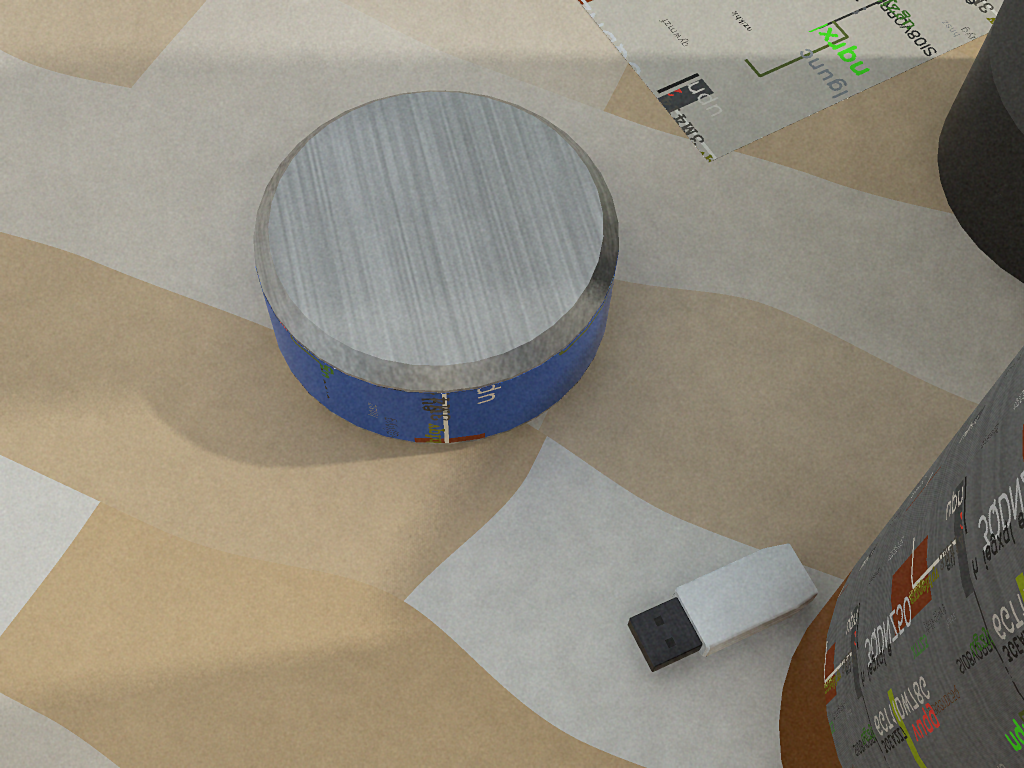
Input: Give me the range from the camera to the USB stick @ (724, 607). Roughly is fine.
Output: 270 mm
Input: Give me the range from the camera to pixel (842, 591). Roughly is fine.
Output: 235 mm
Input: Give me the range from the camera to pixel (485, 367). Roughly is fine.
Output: 268 mm
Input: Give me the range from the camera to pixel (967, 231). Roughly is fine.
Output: 328 mm
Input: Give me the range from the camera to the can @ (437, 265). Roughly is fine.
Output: 278 mm
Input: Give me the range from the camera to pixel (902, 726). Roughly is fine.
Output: 191 mm
